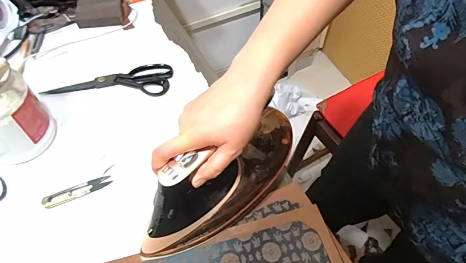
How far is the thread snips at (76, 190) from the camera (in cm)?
53.6
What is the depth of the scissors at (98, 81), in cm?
68.8
